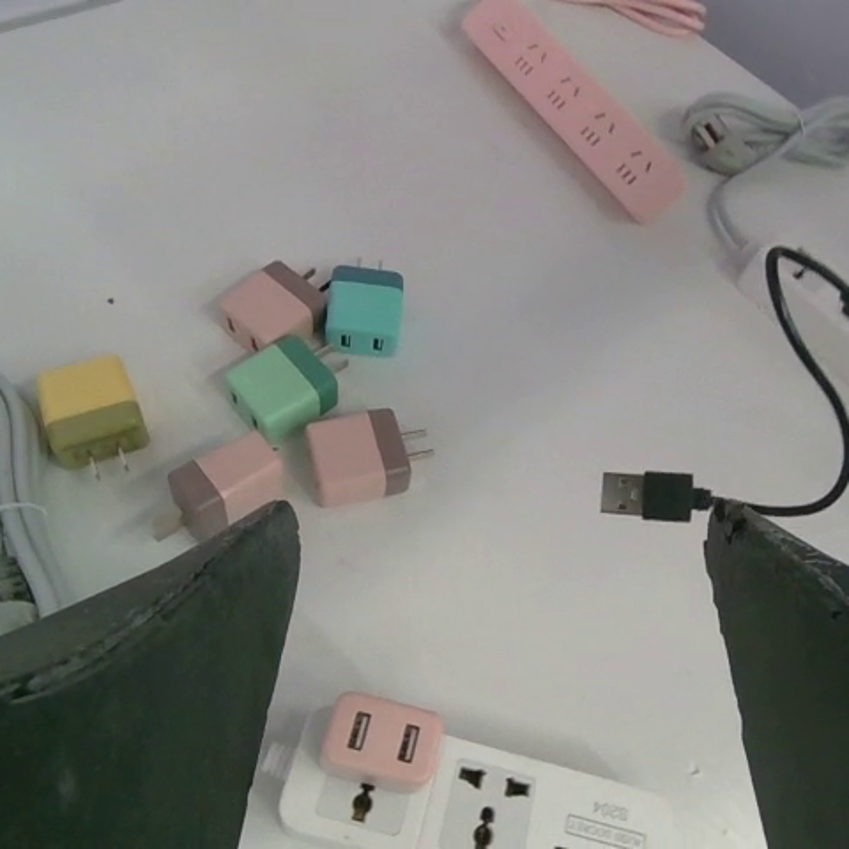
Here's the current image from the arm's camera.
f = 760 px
length the pink adapter @ (382, 738) please
Give it in cm. Answer in JSON.
Answer: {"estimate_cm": 3.9}
How far apart, point to point, are the pink adapter @ (382, 738) and the white power strip @ (503, 800) in cm? Answer in JSON.
Answer: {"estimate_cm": 7.1}
